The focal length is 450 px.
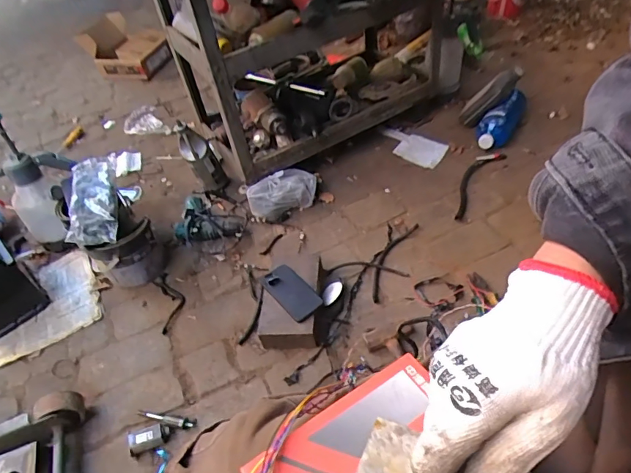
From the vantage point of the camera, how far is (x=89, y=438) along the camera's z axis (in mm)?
850

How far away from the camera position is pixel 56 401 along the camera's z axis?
2.697 ft

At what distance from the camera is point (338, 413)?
1.068 feet

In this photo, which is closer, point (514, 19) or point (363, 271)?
point (363, 271)

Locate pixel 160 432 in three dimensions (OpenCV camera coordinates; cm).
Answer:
(-28.6, 36.1, 82.7)

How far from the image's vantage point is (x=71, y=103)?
1598 millimetres

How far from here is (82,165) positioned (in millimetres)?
1051

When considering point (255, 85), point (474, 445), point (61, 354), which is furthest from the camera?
point (255, 85)

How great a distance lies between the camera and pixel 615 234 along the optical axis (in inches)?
10.33

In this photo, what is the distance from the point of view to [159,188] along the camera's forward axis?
129.8cm

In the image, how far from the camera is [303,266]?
3.378ft

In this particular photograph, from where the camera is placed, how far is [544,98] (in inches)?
60.63

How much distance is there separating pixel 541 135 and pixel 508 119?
12.9cm

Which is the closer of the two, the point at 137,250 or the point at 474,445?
the point at 474,445

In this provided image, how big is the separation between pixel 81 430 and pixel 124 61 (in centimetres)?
125.0

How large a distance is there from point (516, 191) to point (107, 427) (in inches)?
43.33

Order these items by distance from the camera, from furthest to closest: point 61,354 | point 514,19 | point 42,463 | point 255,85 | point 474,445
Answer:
point 514,19, point 255,85, point 61,354, point 42,463, point 474,445

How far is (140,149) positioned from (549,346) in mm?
1382

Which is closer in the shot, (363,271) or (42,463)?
(42,463)

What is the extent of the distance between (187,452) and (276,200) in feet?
2.126

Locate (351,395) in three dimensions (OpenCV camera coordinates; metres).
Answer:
(0.027, 0.119, 0.335)

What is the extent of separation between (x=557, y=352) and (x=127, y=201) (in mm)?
1230

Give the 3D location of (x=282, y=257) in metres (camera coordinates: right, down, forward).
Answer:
(-0.079, 0.050, 1.071)
